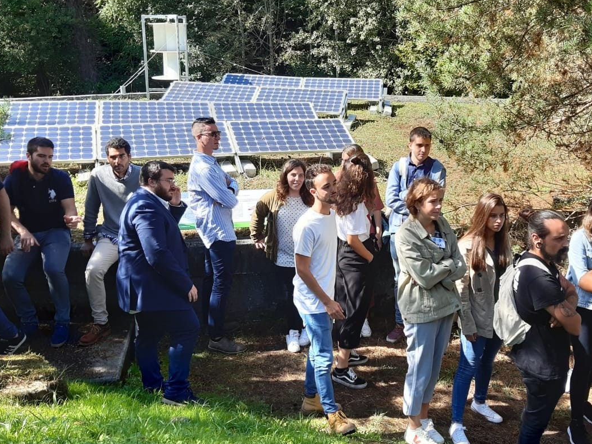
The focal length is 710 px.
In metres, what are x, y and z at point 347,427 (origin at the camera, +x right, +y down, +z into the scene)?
(0.38, 1.52, 5.24)

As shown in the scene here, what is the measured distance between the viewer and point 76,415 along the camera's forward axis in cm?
476

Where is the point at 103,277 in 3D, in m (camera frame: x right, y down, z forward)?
(-1.70, 0.48, 6.36)

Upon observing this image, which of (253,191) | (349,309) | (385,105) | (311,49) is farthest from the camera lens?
(311,49)

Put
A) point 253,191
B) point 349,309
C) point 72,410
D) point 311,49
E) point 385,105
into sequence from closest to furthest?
point 72,410 → point 349,309 → point 253,191 → point 385,105 → point 311,49

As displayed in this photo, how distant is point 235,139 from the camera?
13101 mm

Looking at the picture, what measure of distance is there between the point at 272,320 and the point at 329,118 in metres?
8.13

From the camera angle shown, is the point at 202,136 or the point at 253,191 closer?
the point at 202,136

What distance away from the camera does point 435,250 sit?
16.1 feet

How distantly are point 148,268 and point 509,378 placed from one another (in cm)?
347

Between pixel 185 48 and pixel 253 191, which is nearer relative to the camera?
pixel 253 191

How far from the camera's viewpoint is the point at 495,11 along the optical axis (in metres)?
6.18

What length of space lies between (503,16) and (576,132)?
2.50 meters

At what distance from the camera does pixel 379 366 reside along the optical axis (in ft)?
21.5

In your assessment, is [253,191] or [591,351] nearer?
[591,351]

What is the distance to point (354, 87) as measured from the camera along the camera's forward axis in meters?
22.2

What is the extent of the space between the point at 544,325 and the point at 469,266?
91 centimetres

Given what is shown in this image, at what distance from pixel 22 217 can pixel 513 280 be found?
13.8 feet

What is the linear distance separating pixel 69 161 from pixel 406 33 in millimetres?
6007

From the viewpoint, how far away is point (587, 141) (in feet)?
27.0

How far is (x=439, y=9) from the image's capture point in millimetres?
6465

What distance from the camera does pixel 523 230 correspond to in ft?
28.9

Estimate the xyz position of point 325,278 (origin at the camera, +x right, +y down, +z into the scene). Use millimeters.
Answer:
(225, 423, 5278)
